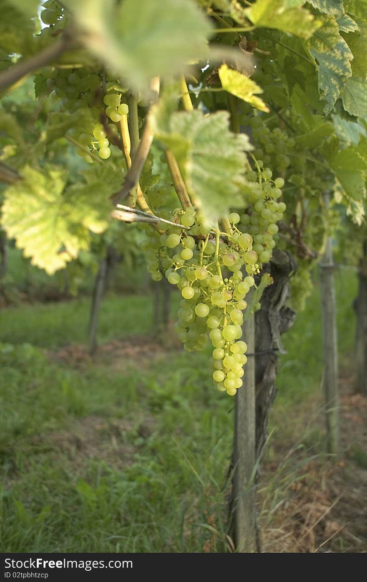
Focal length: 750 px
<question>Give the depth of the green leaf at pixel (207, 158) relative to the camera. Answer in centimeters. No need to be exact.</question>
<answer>Its depth is about 70 centimeters.</answer>
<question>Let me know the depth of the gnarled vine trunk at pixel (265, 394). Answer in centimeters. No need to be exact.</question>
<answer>Somewhere near 131 centimeters.</answer>
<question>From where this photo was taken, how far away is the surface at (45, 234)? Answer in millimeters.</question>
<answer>The surface at (45, 234) sits about 722 millimeters away.</answer>
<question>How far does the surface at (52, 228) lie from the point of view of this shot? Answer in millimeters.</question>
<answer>726 millimeters from the camera.</answer>
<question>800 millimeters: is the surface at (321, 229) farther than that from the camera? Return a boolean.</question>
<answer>true</answer>
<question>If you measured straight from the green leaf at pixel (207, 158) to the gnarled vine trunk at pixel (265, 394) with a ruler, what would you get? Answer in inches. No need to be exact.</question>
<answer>roughly 27 inches</answer>
